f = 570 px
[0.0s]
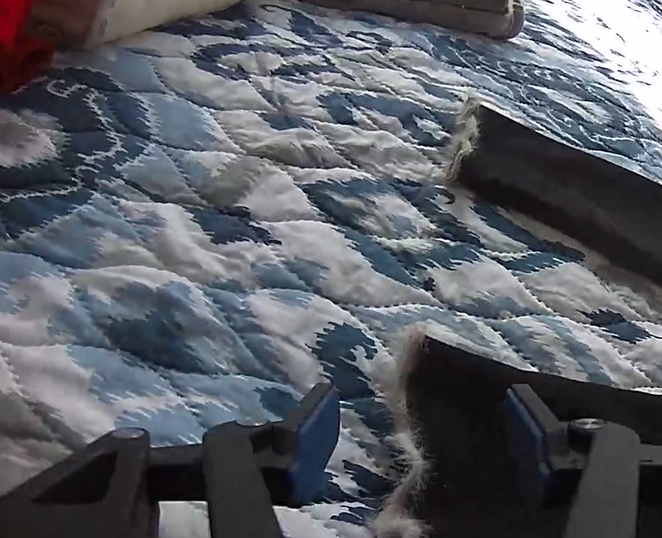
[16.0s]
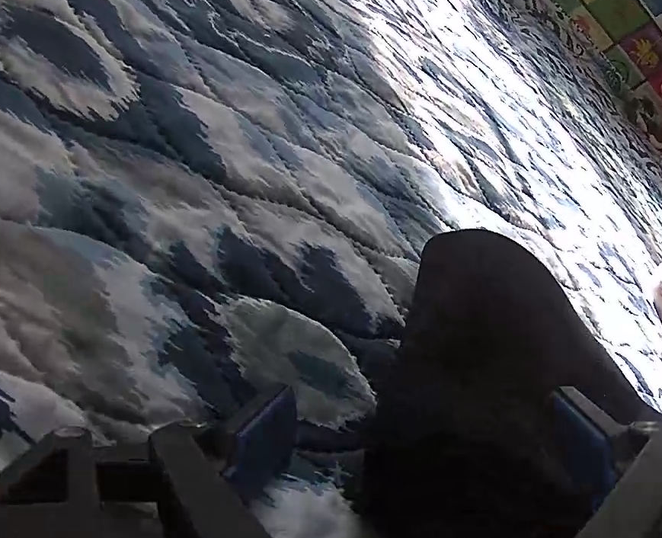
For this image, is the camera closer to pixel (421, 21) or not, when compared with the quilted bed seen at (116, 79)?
no
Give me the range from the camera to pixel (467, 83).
49.6 cm
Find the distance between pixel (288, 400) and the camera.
13.6 cm
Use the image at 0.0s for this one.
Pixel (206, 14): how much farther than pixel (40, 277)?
19.0 cm
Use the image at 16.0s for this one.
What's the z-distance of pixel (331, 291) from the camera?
20.3 cm
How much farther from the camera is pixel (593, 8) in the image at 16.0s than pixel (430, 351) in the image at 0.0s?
129.7 cm
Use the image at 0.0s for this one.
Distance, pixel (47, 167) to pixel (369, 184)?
16.7 cm
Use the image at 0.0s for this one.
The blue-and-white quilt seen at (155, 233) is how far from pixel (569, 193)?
24.1 cm
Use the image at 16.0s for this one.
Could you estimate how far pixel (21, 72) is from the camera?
15.5 cm
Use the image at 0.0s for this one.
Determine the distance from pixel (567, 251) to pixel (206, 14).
31.1 cm
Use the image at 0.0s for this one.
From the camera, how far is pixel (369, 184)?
30.0 cm
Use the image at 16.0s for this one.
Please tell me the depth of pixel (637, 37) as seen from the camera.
153.1 cm
